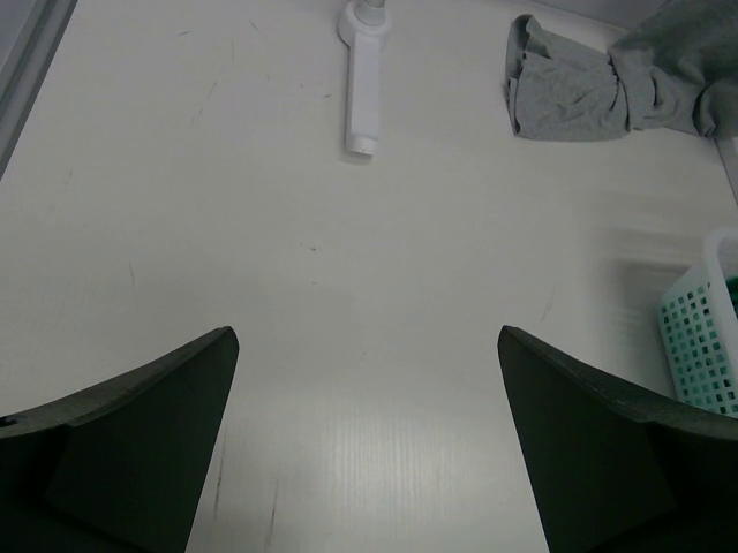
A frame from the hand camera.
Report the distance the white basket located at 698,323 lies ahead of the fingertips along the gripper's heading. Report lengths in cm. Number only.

15.3

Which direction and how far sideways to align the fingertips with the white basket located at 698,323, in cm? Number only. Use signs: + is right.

30.4

